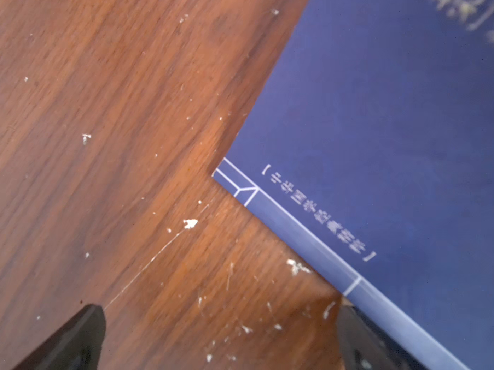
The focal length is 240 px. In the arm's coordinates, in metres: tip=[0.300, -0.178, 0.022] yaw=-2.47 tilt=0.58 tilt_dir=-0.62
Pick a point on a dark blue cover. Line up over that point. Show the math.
Dark blue cover: at (391, 160)
Where the gripper would land: (223, 295)
Offset right in the picture ≈ 0.058 m
Offset up in the picture ≈ 0.051 m
Picture right, in the arm's axes = (cos(yaw), sin(yaw)) = (cos(-2.47), sin(-2.47)) = (-0.783, -0.622)
Picture up, in the arm's axes = (-sin(yaw), cos(yaw)) = (0.622, -0.783)
Move = offset right × picture right + offset up × picture up = 0.058 × (-0.783, -0.622) + 0.051 × (0.622, -0.783) = (-0.014, -0.076) m
Target = tip + move = (0.300, -0.178) + (-0.014, -0.076) = (0.286, -0.254) m
Distance to move = √((-0.014)² + (-0.076)²) = 0.077 m
Lined up already (within 0.02 m)? 0.077 ≥ 0.02, so no
